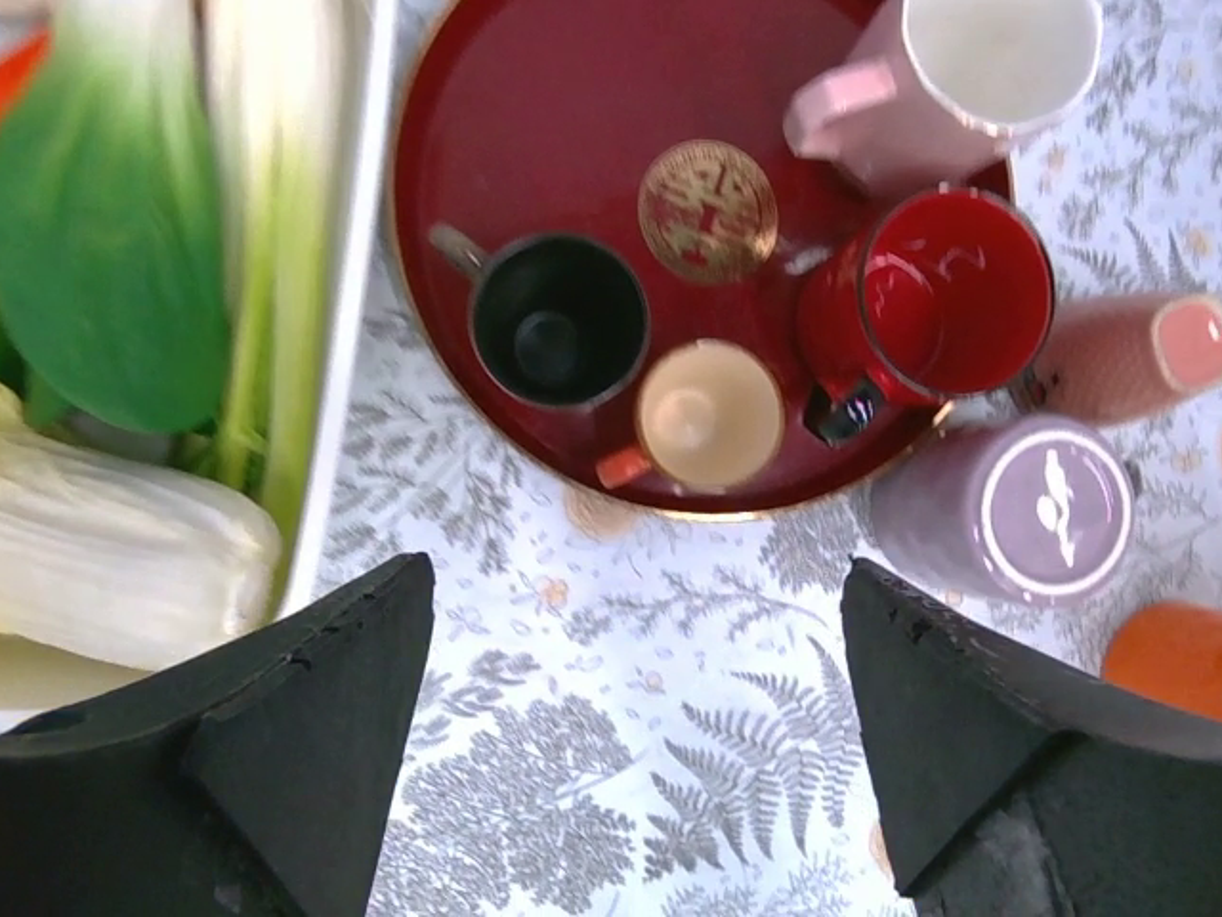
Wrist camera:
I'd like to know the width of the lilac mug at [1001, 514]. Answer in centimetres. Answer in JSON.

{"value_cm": 7.2}

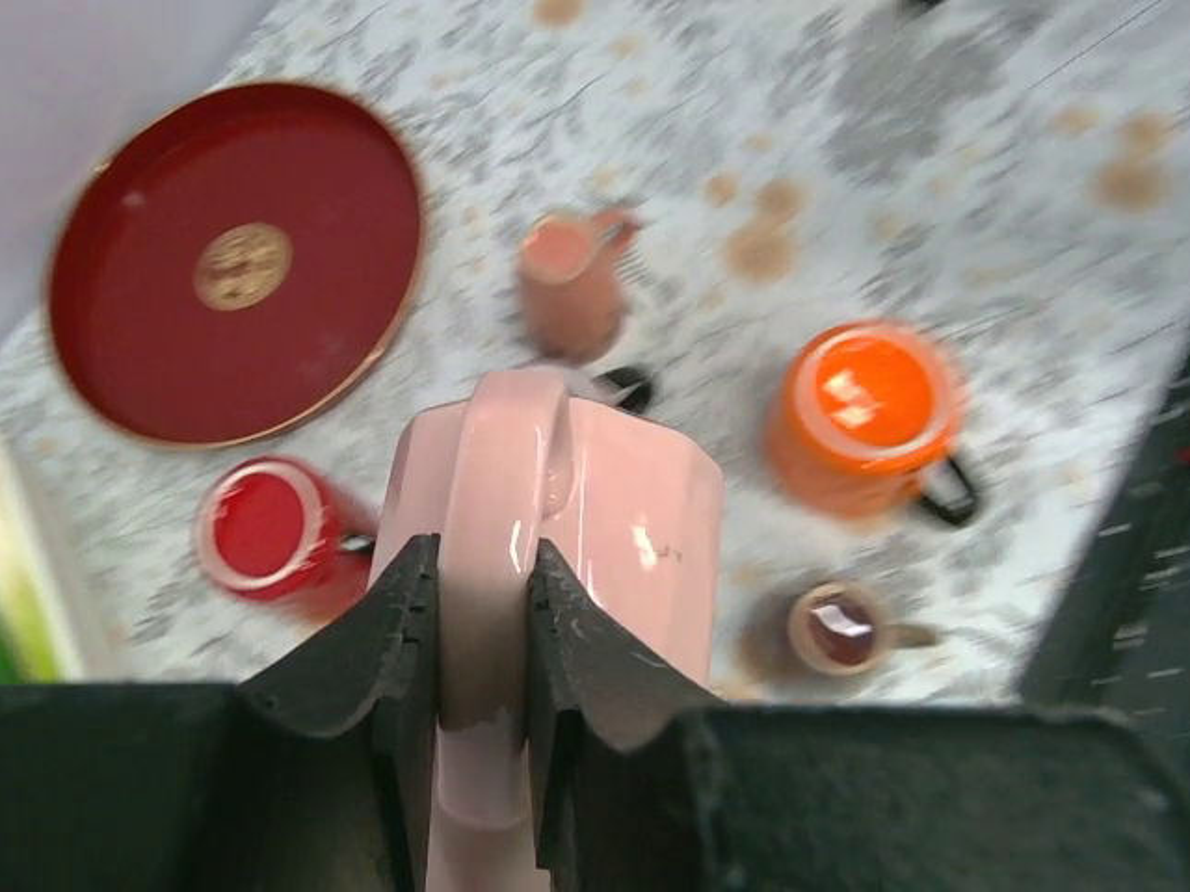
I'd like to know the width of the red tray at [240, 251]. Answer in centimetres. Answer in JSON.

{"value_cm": 29.9}

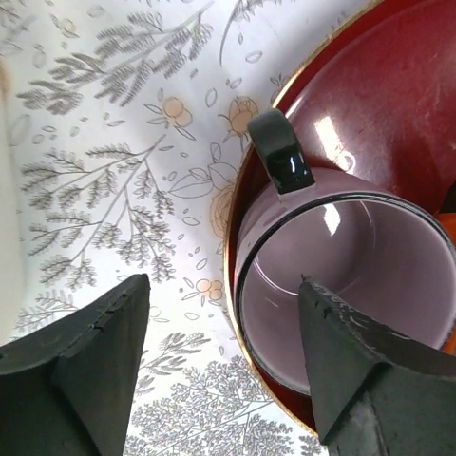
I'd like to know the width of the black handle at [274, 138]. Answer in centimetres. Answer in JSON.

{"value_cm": 1.6}

